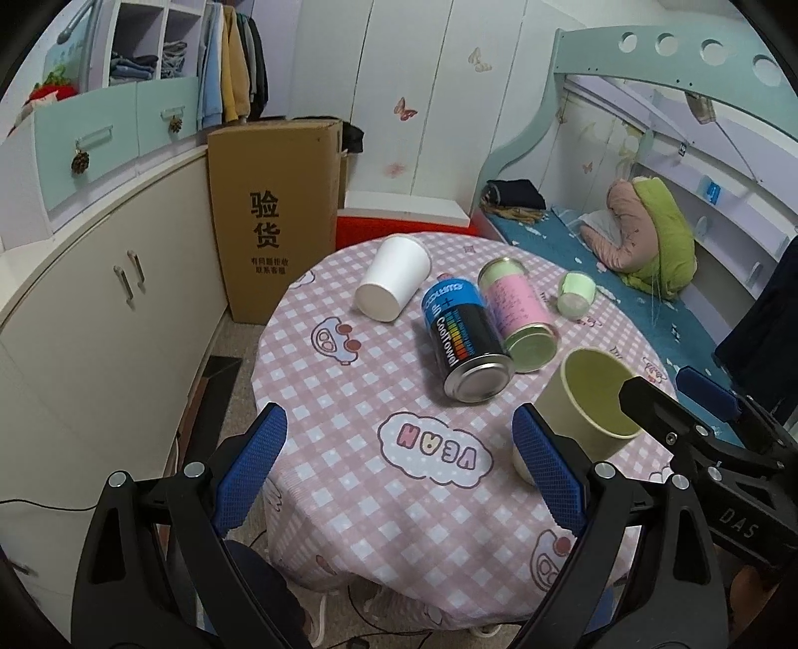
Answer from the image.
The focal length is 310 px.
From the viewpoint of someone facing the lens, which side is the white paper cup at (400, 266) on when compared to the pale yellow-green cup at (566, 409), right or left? Right.
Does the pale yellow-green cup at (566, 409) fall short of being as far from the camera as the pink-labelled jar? Yes.
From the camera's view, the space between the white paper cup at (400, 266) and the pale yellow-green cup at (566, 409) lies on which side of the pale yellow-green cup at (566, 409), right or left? Left.
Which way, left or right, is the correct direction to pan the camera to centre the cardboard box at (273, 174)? Left.
